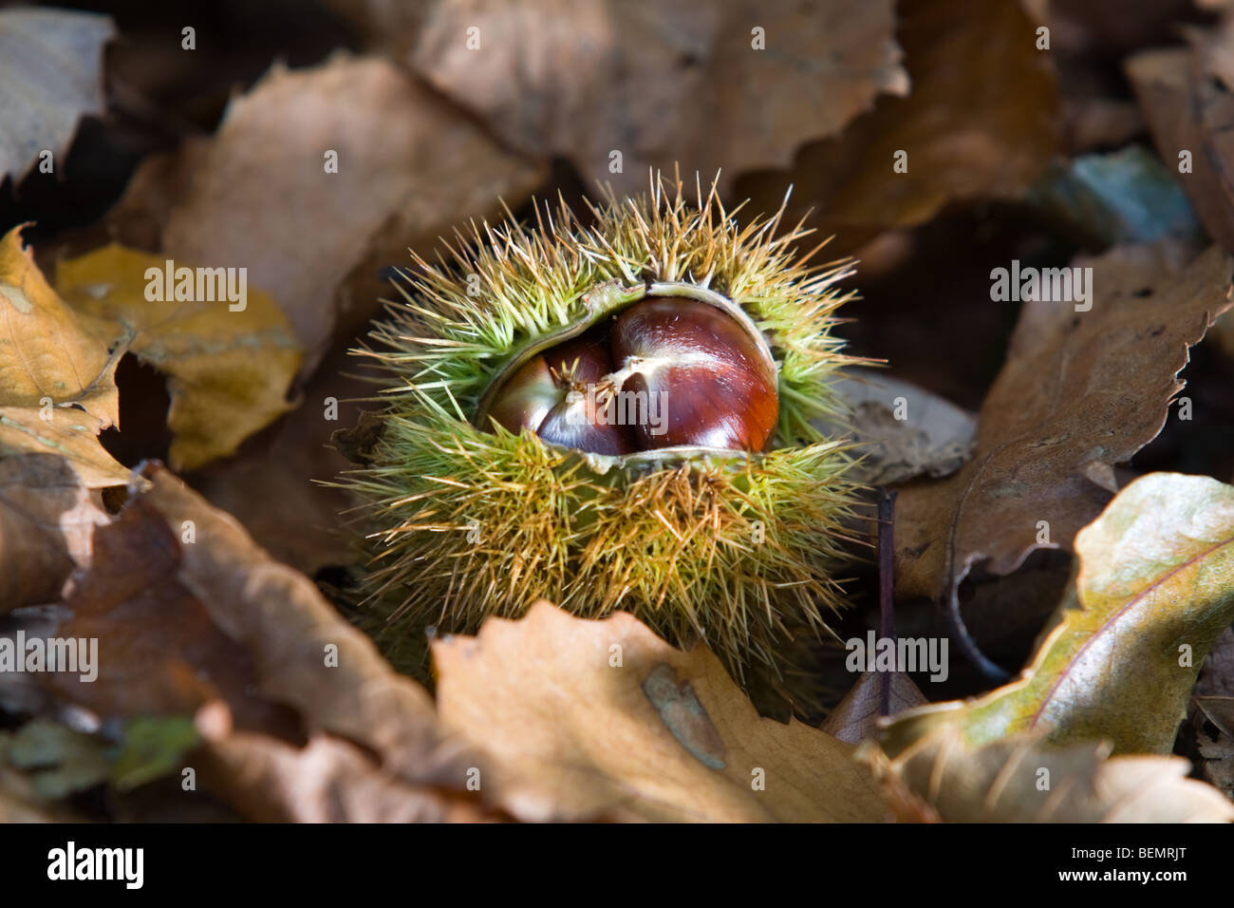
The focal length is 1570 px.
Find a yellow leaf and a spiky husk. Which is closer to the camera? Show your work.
Yellow leaf: pixel (192, 348), depth ≈ 23.7 cm
Spiky husk: pixel (604, 506), depth ≈ 18.9 cm
Compare the depths: 18.9 < 23.7
Closer: spiky husk
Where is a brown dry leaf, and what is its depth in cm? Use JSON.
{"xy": [632, 730], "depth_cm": 17.9}
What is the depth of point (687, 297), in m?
0.21
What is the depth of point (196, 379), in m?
0.23
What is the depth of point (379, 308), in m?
0.26
